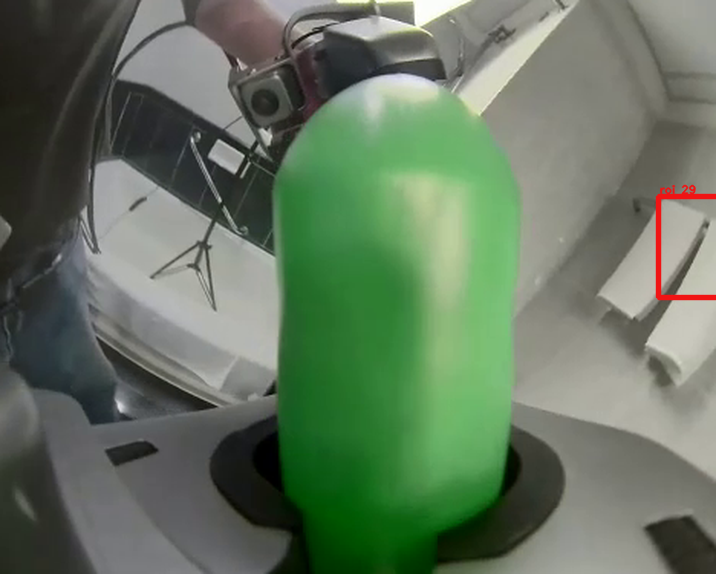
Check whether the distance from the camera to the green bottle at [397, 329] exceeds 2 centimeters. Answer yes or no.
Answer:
Yes.
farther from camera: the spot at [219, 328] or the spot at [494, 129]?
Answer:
The spot at [219, 328].
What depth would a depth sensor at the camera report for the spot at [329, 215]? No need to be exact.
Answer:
About 5 centimeters.
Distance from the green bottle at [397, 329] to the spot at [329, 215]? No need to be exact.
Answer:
About 3 centimeters.
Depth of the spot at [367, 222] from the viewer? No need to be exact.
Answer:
About 5 centimeters.
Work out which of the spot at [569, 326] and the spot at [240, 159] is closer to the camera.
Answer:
The spot at [569, 326].
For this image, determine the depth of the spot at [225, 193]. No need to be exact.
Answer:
About 121 centimeters.
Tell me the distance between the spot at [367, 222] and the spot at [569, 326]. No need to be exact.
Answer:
About 79 centimeters.
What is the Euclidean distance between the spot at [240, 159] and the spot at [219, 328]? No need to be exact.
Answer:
About 89 centimeters.
